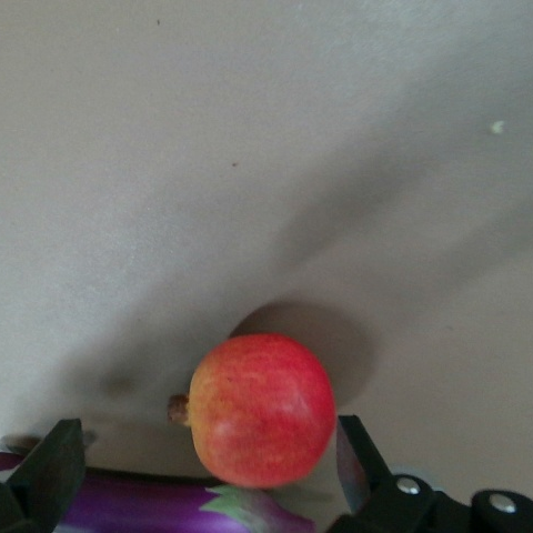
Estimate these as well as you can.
how to center the jaws on the eggplant? left or right, up or down, how much
[millimetres] Answer in JSON. Positive means right and up.
Answer: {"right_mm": -56, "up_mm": -112}
Give the straight-line distance between the fruit and the tool tip. [millimetres] Answer in JSON.
Answer: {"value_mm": 39}
Along the gripper's pointing direction, how far is the fingertip plane from the eggplant, in millimetres? Answer in JSON.
Answer: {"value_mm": 107}
